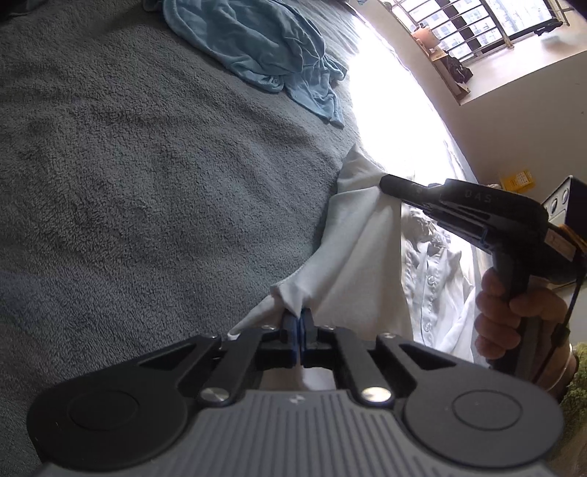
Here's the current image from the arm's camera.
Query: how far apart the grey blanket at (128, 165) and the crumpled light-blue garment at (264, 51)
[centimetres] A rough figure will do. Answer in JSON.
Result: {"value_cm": 20}
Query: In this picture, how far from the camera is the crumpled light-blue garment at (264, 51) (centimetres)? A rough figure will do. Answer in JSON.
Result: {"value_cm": 23}
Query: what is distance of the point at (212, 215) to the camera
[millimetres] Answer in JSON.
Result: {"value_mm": 164}
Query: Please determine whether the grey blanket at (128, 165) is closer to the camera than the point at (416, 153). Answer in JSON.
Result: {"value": true}
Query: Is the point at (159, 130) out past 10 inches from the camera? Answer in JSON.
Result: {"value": false}
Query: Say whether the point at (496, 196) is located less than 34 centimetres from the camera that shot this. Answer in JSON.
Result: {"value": true}
